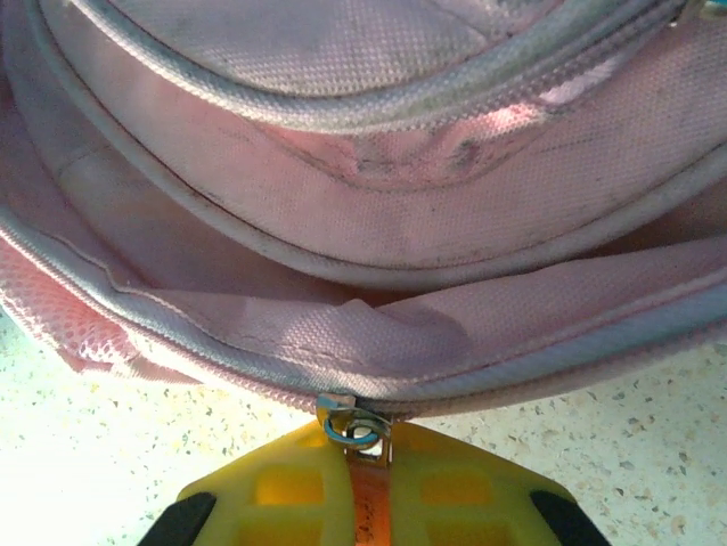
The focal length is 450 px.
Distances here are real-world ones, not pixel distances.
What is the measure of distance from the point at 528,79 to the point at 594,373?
47mm

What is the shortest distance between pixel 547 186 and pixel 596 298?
23 mm

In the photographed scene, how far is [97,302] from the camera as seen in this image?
9.5 cm

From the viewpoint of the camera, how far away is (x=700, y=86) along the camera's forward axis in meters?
0.073

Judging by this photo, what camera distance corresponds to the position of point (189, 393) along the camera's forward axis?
18.9cm

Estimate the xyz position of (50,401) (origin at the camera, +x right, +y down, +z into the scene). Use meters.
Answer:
(-0.156, 0.064, 0.220)

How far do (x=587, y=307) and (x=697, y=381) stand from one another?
83 millimetres

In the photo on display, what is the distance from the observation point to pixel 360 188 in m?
0.094

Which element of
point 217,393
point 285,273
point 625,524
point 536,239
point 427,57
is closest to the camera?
point 427,57

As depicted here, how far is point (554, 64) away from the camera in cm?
6.3

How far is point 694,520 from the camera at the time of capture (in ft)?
0.408

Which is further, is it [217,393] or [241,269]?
[217,393]

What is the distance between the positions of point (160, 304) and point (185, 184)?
0.112 ft

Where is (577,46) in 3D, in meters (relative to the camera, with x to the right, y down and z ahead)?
(0.030, -0.032, 0.062)

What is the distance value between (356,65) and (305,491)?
66 millimetres

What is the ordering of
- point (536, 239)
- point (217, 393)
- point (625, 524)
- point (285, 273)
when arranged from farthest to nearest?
point (217, 393) → point (625, 524) → point (285, 273) → point (536, 239)

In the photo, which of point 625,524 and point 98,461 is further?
point 98,461

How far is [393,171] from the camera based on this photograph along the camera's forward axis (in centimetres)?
9.0

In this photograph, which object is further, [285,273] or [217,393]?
[217,393]

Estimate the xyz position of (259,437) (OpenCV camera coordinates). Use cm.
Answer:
(-4.2, 6.5, 17.7)

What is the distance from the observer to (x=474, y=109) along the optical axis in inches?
2.60

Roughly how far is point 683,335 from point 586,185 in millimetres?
30

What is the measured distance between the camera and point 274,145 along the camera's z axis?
9.9 centimetres
